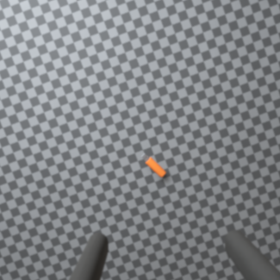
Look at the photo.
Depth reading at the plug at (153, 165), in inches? 14.1 inches
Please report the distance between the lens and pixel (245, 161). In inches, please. 14.8 inches
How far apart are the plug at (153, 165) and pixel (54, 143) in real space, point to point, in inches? 6.7 inches
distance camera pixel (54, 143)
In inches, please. 14.4 inches
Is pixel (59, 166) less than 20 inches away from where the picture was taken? yes
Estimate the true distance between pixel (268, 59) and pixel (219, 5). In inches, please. 4.7 inches
